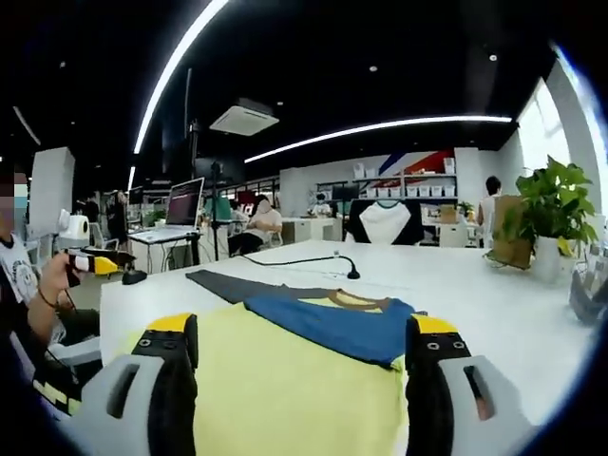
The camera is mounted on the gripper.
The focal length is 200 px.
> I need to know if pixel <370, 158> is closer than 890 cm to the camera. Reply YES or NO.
YES
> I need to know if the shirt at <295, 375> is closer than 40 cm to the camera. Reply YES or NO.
YES
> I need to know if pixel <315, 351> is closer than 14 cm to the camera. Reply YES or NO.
NO
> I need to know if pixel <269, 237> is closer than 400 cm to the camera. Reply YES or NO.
YES
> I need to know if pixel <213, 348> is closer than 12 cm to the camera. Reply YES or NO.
NO
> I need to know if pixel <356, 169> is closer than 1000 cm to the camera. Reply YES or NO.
YES
